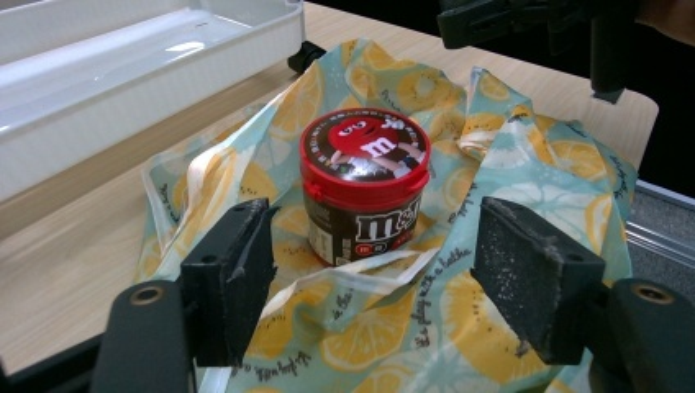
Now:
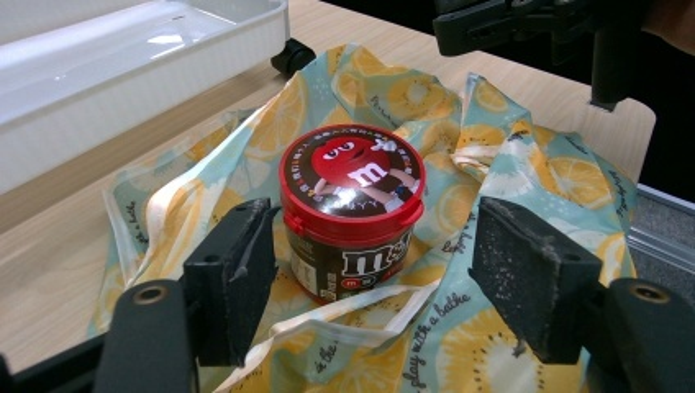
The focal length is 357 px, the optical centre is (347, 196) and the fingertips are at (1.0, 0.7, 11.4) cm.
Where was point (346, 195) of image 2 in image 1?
[360, 164]
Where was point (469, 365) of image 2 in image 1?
[469, 303]
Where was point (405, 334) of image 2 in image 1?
[413, 286]
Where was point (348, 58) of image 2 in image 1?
[360, 52]
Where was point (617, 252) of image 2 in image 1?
[604, 210]
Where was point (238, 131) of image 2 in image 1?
[264, 110]
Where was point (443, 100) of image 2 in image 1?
[449, 93]
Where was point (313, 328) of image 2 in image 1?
[331, 277]
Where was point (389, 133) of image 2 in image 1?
[397, 114]
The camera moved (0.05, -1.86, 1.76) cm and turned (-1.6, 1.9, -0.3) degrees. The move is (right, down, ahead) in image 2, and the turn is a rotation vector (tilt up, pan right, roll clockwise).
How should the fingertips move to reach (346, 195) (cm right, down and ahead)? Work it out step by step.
Match in image 1: (360, 164)
Lens distortion: small
Without the rotation = (360, 164) rotated by (1.6, -1.9, 0.3) degrees = (348, 154)
Disparity in y = 154 - 195 = -41 px
Pixels from centre = 154 - 196 = -42 px
Depth = (focal length * move down - pixels from centre * move ahead) / disparity = (357 * (-1.86) - (-42) * 1.76) / (-41) = (-664.02 - (-73.92)) / (-41) = -590.1 / (-41) = 14.4 cm
Right of the camera = (x - centre x) * depth / focal length = (346 - 347) * 14.4 / 357 = 0.0 cm
Down from the camera = (y - centre y) * depth / focal length = (195 - 196) * 14.4 / 357 = 0.0 cm
Offset = (right, down, depth) - fingertips = (0.0, 0.0, 14.4) - (1.0, 0.7, 11.4) = (-1.0, -0.7, 3.0) cm
Is that point where the fingertips would close? no
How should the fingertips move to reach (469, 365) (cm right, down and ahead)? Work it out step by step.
Match in image 1: (469, 303)
Lens distortion: small
Without the rotation = (469, 303) rotated by (1.6, -1.9, 0.3) degrees = (454, 292)
Disparity in y = 292 - 365 = -73 px
Pixels from centre = 292 - 196 = 96 px
Depth = (focal length * move down - pixels from centre * move ahead) / disparity = (357 * (-1.86) - 96 * 1.76) / (-73) = (-664.02 - 168.96) / (-73) = -832.98 / (-73) = 11.4 cm
Right of the camera = (x - centre x) * depth / focal length = (469 - 347) * 11.4 / 357 = 3.9 cm
Down from the camera = (y - centre y) * depth / focal length = (365 - 196) * 11.4 / 357 = 5.4 cm
Offset = (right, down, depth) - fingertips = (3.9, 5.4, 11.4) - (1.0, 0.7, 11.4) = (2.9, 4.7, 0.0) cm
Is that point where the fingertips would close? no
